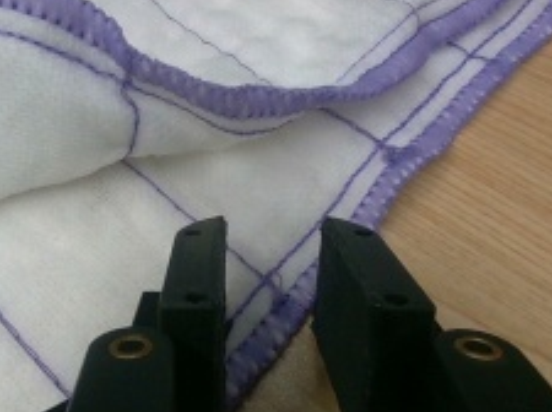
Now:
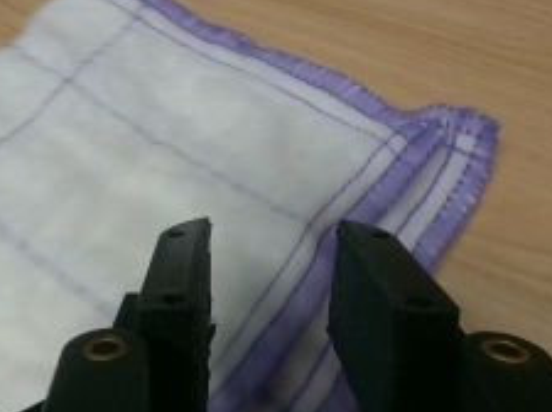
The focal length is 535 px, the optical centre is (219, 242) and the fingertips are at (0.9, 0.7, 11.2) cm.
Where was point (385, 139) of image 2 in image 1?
out of view
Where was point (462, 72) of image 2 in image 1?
out of view
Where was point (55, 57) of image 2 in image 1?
out of view
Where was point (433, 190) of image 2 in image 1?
[516, 17]
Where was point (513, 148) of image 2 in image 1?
out of view
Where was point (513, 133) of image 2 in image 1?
out of view
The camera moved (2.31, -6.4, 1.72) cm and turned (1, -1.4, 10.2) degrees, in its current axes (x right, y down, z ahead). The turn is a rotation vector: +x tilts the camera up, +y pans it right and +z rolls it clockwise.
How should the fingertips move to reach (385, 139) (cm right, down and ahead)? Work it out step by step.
Match in image 1: out of view, so can't triangulate
Depth by eye: about 14.7 cm
Right of the camera = (x - centre x) * depth / focal length = (385 - 219) * 14.7 / 535 = 4.6 cm
Down from the camera = (y - centre y) * depth / focal length = (139 - 242) * 14.7 / 535 = -2.8 cm
Offset = (right, down, depth) - fingertips = (4.6, -2.8, 14.7) - (0.9, 0.7, 11.2) = (3.7, -3.5, 3.5) cm
Would closing now pinch that exact spot? no
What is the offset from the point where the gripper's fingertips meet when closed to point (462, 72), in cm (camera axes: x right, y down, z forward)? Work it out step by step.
Match in image 1: out of view, so can't triangulate
Depth by eye: about 15.8 cm
Right of the camera = (x - centre x) * depth / focal length = (462 - 219) * 15.8 / 535 = 7.2 cm
Down from the camera = (y - centre y) * depth / focal length = (72 - 242) * 15.8 / 535 = -5.0 cm
Offset = (right, down, depth) - fingertips = (7.2, -5.0, 15.8) - (0.9, 0.7, 11.2) = (6.3, -5.7, 4.6) cm
Would closing now pinch that exact spot? no
